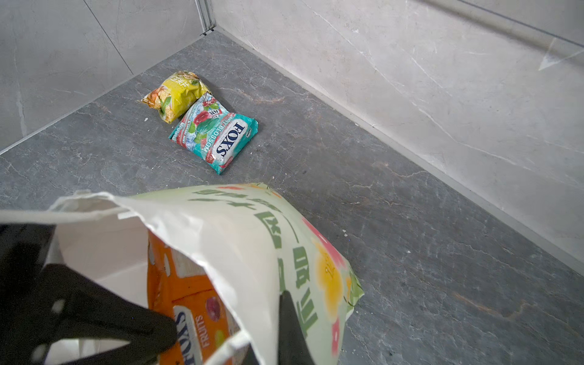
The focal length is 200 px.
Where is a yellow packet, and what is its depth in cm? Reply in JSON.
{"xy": [181, 89], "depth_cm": 43.4}
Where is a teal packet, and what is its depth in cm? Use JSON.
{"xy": [213, 132], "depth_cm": 40.9}
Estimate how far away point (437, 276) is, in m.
0.327
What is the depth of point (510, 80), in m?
0.272
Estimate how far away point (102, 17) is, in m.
0.494
